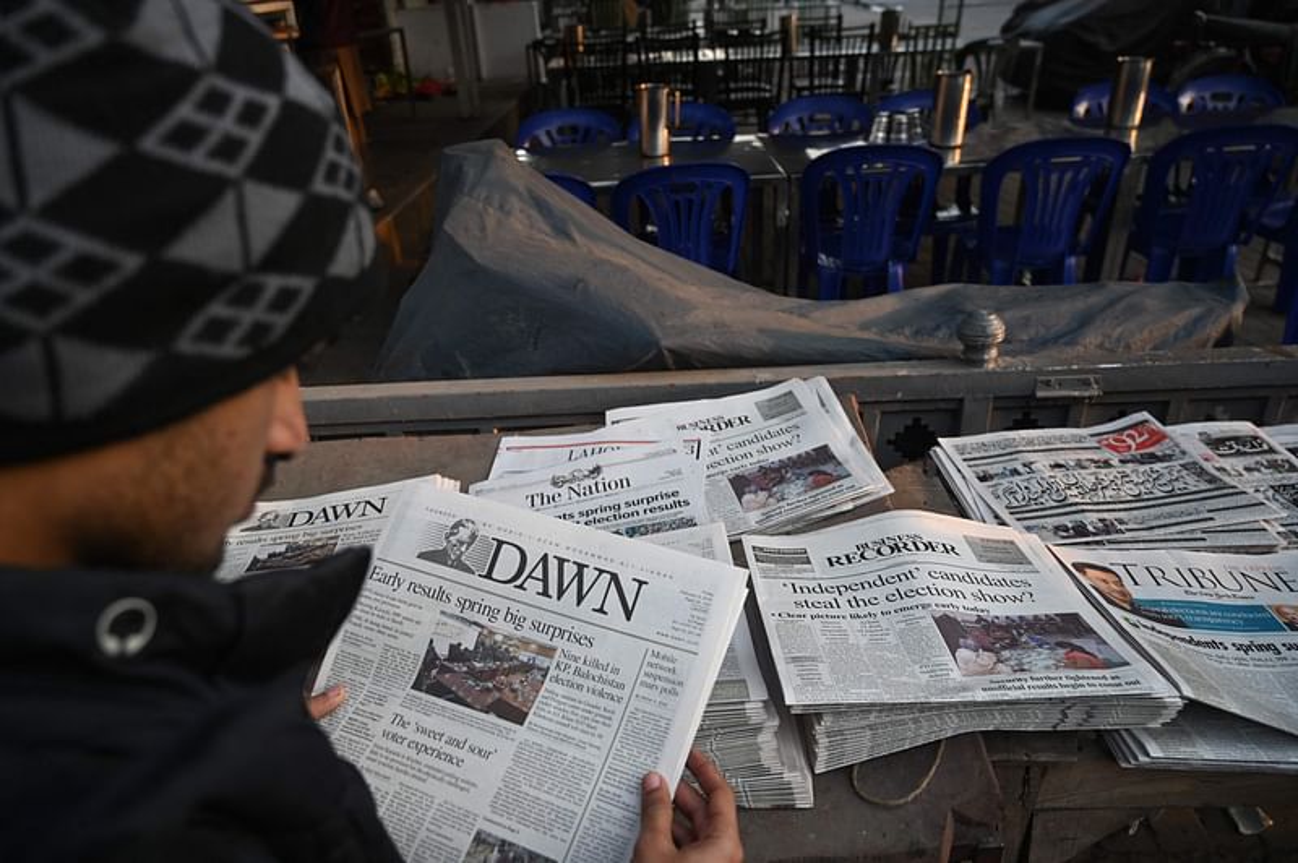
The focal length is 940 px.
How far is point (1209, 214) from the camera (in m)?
2.477
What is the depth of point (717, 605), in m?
0.776
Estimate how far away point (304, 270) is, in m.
0.475
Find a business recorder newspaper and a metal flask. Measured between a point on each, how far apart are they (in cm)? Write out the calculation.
Business recorder newspaper: pixel (932, 618), depth: about 81.2 cm
Metal flask: pixel (949, 107), depth: about 265.1 cm
Gap in the image plane: about 123.1 cm
Depth gap = 265.1 - 81.2 = 183.9 cm
Total distance = sqrt(gap in the image plane^2 + depth gap^2) = sqrt(123.1^2 + 183.9^2) = 221.3 cm
